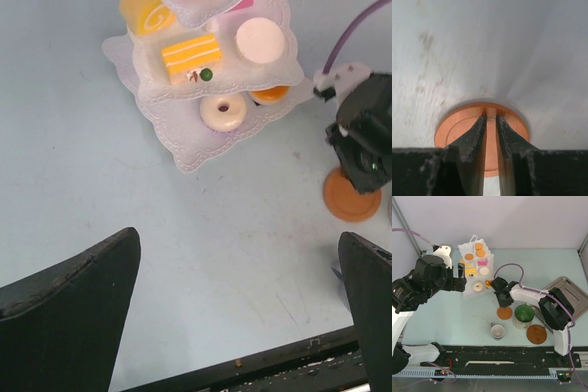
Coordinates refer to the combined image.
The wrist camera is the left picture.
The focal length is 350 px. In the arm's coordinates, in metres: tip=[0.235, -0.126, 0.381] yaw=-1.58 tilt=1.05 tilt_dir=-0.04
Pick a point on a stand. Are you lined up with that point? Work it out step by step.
Stand: at (175, 155)
Spot straight below the gripper: (226, 251)
Offset right in the image ≈ -0.074 m
Offset up in the image ≈ 0.137 m
Image right, in the arm's axes = (cos(yaw), sin(yaw)) = (cos(-1.58), sin(-1.58)) = (-0.009, -1.000)
Image up, in the arm's axes = (-sin(yaw), cos(yaw)) = (1.000, -0.009)
Move = offset right * image right + offset up * image up = -0.074 * (-0.009, -1.000) + 0.137 * (1.000, -0.009) = (0.138, 0.073) m
Target = tip + move = (0.235, -0.126) + (0.138, 0.073) = (0.373, -0.053) m
Distance to move = sqrt(0.138^2 + 0.073^2) = 0.156 m
Lined up (within 0.02 m)? 0.156 >= 0.02, so no
